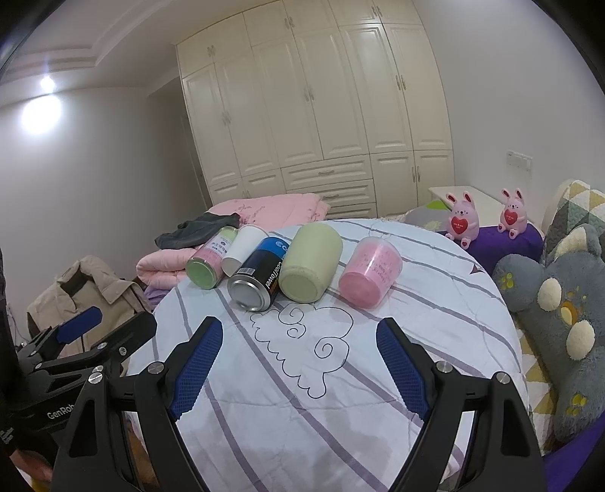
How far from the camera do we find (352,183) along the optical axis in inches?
75.84

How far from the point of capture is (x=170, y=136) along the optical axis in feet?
9.150

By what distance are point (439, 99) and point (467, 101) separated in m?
0.389

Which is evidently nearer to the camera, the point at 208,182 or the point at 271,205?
the point at 271,205

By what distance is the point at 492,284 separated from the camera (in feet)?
0.777

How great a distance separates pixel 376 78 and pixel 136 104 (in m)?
2.980

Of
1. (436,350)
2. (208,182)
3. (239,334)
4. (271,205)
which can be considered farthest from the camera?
(208,182)

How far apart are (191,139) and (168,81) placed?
4.096 feet

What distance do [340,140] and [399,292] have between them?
1.823m

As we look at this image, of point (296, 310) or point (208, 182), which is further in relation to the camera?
point (208, 182)

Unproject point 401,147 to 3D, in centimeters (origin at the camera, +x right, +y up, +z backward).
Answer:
(87.2, 94.7, -167.5)

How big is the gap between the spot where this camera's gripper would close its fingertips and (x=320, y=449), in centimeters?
10.8

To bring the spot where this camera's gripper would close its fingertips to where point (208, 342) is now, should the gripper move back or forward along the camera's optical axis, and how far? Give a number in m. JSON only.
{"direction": "back", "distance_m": 0.035}

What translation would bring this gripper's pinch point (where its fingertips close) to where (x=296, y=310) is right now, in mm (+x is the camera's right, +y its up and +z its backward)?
(-4, -29, -166)

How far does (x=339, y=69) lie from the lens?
1425 mm

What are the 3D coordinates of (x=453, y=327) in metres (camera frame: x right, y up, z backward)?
(0.165, -0.072, -0.201)

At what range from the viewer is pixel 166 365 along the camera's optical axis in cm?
7.1

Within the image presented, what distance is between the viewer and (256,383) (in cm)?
20.5

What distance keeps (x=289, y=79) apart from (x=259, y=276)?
198.1 centimetres

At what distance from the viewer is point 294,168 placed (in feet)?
6.434

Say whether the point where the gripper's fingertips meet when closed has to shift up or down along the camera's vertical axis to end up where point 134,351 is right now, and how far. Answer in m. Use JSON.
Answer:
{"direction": "down", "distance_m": 0.020}

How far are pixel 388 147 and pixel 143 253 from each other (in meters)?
2.934

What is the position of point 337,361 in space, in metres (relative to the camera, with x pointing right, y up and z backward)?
(0.038, -0.100, -0.210)

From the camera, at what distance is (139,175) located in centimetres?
234.3

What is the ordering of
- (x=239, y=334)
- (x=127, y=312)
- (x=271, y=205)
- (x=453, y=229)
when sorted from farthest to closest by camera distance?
1. (x=271, y=205)
2. (x=127, y=312)
3. (x=453, y=229)
4. (x=239, y=334)

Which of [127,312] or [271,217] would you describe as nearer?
[127,312]

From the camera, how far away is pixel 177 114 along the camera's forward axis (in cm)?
283.5
